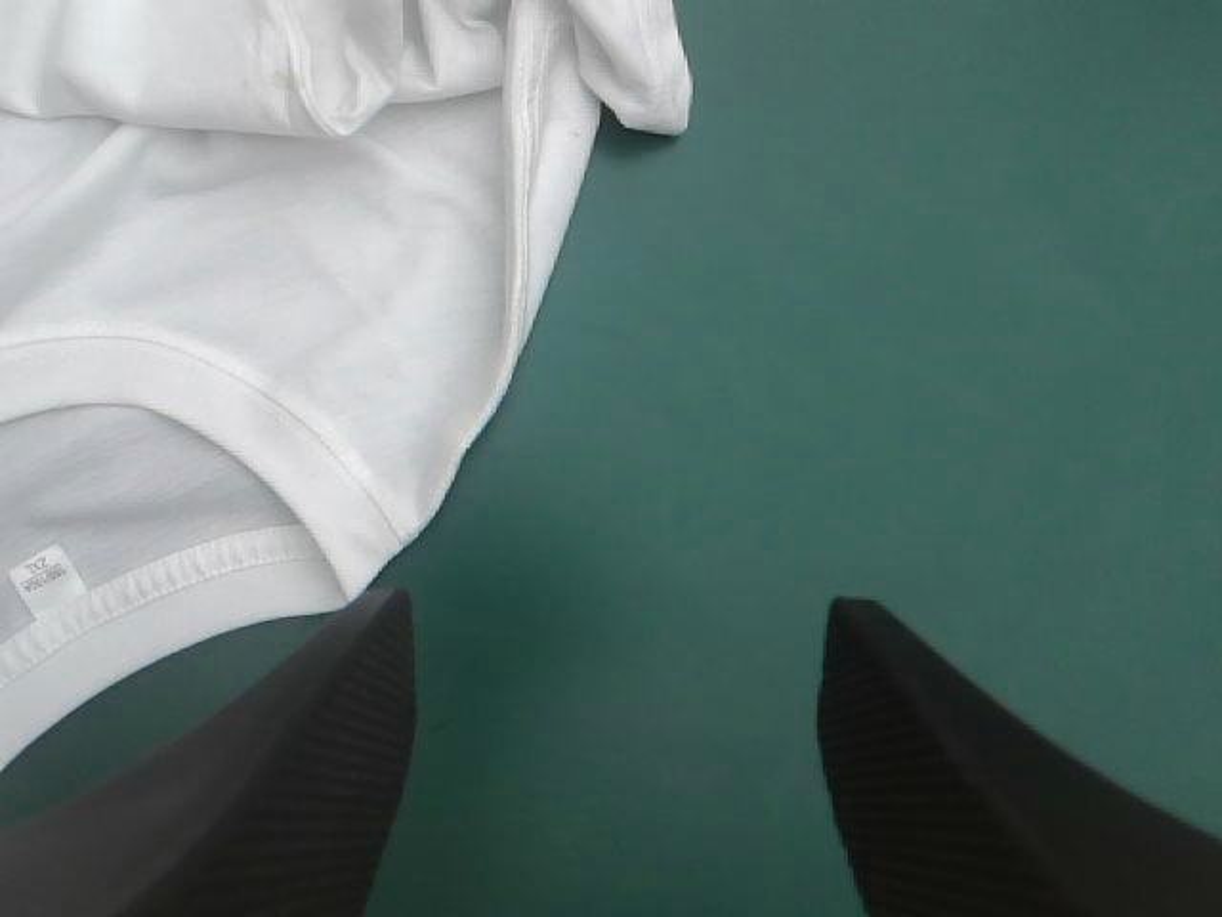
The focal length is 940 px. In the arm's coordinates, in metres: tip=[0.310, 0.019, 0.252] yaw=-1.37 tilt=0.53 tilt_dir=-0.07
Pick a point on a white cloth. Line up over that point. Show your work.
White cloth: pixel (287, 211)
Where the gripper would land: (523, 596)
Error right in the image ≈ -0.075 m
Error up in the image ≈ 0.114 m
Image right, in the arm's axes = (cos(yaw), sin(yaw)) = (cos(-1.37), sin(-1.37)) = (0.199, -0.980)
Image up, in the arm's axes = (-sin(yaw), cos(yaw)) = (0.980, 0.199)
Move = error right × image right + error up × image up = -0.075 × (0.199, -0.980) + 0.114 × (0.980, 0.199) = (0.097, 0.096) m
Target = tip + move = (0.310, 0.019) + (0.097, 0.096) = (0.407, 0.115) m
Distance to move = √(0.097² + 0.096²) = 0.136 m
Lined up to begin with (within 0.02 m)? 0.136 ≥ 0.02, so no
